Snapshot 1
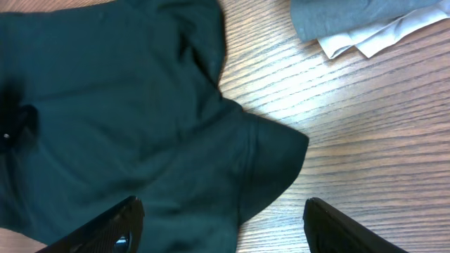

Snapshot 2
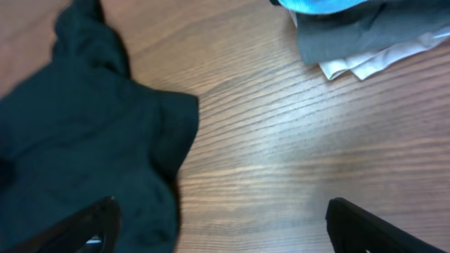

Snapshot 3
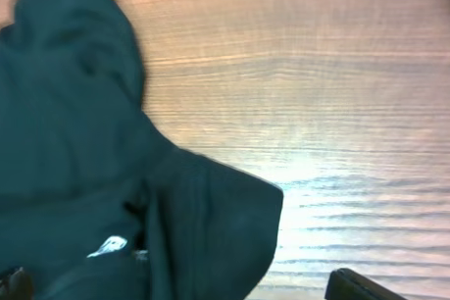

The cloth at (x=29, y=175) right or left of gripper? Left.
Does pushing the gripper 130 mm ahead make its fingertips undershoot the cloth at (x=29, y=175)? Yep.
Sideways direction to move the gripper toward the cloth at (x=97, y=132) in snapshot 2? Left.
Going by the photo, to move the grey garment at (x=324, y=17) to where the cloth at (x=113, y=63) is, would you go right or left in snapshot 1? Left.
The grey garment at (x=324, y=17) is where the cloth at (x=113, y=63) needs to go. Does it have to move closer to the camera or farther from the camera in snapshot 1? Closer.
